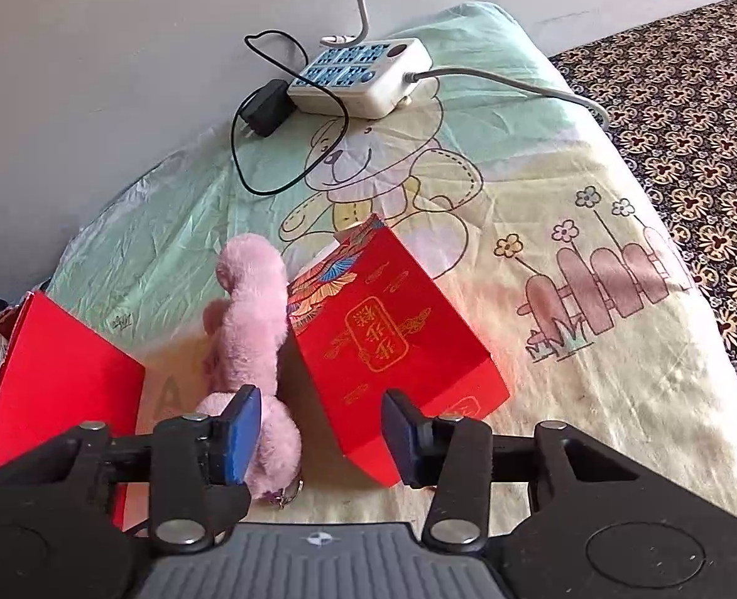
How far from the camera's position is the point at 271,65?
0.541m

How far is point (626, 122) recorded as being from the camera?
0.437 metres

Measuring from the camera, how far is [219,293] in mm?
391

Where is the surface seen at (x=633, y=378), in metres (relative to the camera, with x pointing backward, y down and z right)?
(-0.198, 0.038, 0.128)

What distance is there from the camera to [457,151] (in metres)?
0.344

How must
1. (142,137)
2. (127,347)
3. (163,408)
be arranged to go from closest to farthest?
1. (163,408)
2. (127,347)
3. (142,137)

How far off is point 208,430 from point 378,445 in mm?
122

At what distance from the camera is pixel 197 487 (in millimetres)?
66

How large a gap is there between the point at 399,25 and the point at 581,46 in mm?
261

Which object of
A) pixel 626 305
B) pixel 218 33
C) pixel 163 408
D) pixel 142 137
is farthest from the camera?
pixel 142 137

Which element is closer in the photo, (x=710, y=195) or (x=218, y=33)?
(x=710, y=195)

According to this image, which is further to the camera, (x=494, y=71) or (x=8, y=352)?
(x=494, y=71)

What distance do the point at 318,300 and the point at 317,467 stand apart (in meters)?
0.096

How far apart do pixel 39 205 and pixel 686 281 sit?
0.885 m

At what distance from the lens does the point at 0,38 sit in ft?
1.401

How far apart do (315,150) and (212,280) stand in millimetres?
162

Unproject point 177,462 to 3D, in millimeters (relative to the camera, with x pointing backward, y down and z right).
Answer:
(-73, 28, -32)

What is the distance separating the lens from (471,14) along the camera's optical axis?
452 millimetres

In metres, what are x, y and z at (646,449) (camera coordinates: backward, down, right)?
(-0.177, 0.067, 0.126)

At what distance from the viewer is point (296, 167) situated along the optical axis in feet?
1.465

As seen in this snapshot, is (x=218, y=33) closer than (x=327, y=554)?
No

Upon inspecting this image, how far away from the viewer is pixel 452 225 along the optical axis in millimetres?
306

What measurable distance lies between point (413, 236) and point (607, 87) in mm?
374
